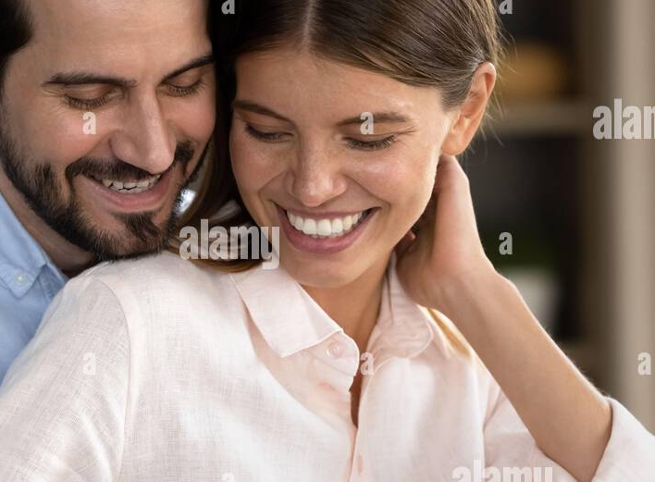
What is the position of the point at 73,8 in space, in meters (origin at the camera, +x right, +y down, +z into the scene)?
(-0.27, -0.25, 1.38)

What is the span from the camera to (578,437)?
4.44 feet

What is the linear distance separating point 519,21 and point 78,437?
2.55 metres

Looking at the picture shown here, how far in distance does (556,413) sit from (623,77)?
1.88 m

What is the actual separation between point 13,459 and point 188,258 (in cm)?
32

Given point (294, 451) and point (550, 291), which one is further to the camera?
point (550, 291)

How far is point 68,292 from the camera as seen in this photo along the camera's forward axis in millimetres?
1199

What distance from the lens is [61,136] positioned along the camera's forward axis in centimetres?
140

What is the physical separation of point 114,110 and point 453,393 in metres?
0.48

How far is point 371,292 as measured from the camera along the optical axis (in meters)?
1.42

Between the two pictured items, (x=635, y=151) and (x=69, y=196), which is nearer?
(x=69, y=196)

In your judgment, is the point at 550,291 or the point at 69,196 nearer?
the point at 69,196

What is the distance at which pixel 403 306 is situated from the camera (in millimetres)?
1414

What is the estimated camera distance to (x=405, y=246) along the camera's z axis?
146 cm

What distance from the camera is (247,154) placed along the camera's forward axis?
4.25ft

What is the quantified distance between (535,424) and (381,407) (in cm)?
16

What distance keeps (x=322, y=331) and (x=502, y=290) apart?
0.22 m

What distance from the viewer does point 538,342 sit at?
4.46ft

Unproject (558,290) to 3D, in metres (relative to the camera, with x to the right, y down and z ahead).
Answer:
(0.58, 0.13, 3.33)

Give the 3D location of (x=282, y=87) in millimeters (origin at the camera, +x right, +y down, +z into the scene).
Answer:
(-43, -147, 1245)

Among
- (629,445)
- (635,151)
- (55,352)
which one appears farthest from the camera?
(635,151)

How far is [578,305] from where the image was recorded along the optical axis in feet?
10.9

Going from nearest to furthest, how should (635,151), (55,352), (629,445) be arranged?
(55,352), (629,445), (635,151)
